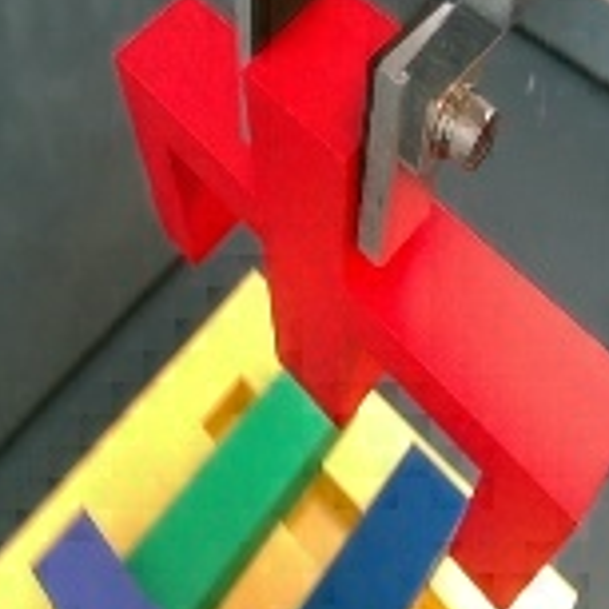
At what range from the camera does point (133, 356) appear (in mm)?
437

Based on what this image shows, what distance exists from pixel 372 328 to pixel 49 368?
32.1 centimetres

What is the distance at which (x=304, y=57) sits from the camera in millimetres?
142

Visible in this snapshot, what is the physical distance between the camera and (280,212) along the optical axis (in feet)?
0.535

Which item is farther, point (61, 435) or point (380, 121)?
point (61, 435)

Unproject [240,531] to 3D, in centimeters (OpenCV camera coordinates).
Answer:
(-3.1, 8.2, 30.1)

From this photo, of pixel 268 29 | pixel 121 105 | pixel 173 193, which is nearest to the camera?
pixel 268 29

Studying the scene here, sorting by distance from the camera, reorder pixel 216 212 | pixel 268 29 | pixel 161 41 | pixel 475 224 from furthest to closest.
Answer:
pixel 475 224, pixel 216 212, pixel 161 41, pixel 268 29

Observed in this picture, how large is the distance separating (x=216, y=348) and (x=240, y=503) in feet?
0.298

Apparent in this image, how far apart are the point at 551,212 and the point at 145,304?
0.322 meters

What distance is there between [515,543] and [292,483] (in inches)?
6.82

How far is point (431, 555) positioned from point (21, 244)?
0.958 ft

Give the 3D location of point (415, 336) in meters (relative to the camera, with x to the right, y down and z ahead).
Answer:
(0.027, 0.006, 0.151)

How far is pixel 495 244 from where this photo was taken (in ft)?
1.593

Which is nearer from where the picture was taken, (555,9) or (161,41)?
(161,41)

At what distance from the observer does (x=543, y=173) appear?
1.706 ft

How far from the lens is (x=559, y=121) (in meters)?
0.548

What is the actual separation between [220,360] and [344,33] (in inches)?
9.74

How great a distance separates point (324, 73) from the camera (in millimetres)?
139

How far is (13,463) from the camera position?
1.314 feet

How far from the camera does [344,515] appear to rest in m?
0.350

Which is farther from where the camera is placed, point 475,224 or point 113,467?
point 475,224

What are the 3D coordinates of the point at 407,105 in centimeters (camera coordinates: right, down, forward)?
(1.9, -2.8, 11.6)
